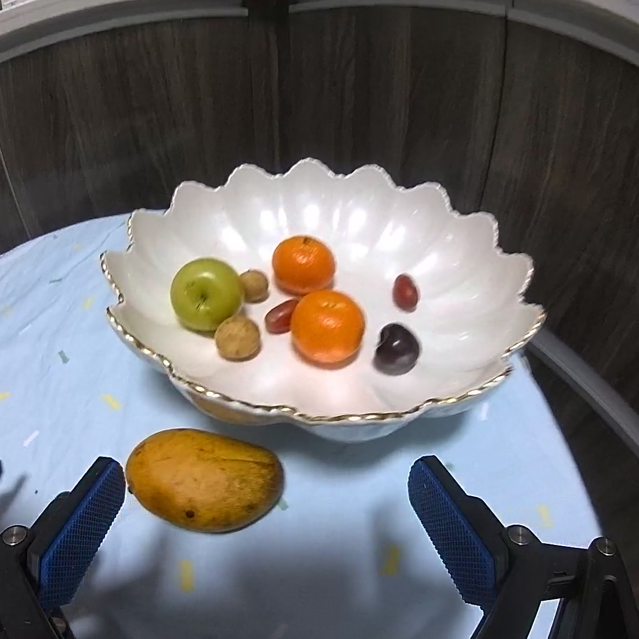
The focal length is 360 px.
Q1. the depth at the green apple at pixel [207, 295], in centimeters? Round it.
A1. 22 cm

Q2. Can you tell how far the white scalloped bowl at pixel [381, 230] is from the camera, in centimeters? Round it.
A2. 30 cm

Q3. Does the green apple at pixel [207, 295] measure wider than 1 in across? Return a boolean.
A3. true

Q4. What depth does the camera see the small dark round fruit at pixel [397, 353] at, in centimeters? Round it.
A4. 20 cm

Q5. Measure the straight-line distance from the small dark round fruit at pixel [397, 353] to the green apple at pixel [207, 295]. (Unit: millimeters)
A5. 119 mm

